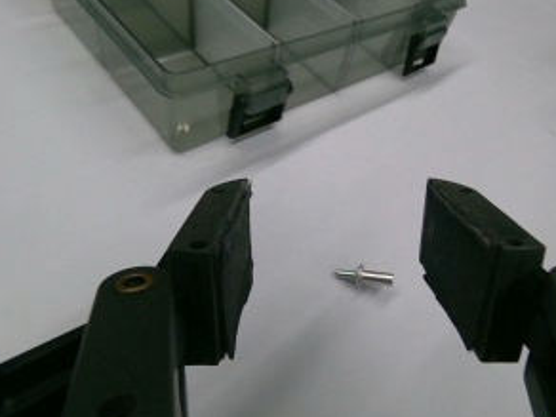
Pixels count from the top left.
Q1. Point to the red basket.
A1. Red basket not found

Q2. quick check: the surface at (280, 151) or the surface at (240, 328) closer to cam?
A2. The surface at (240, 328)

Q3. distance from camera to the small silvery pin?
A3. 15.1 cm

